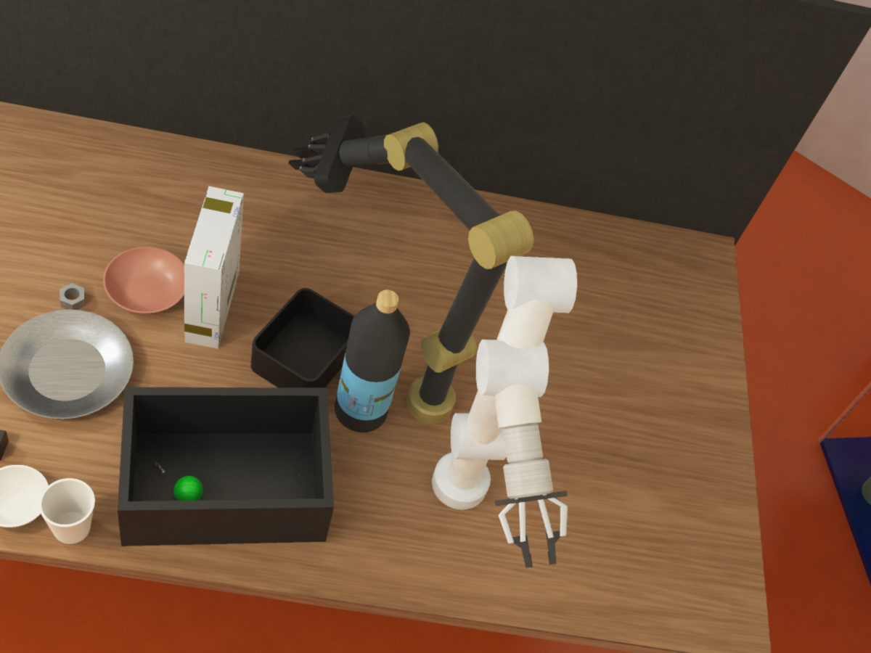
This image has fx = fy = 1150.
* **shallower of the plate at (65, 363) and the spot at pixel (571, 175):** The plate at (65, 363).
* **the box at (213, 267) z distance from camera:** 1.73 meters.
* **deeper object, the spot at pixel (180, 542) vs the spot at pixel (205, 36):** The spot at pixel (205, 36).
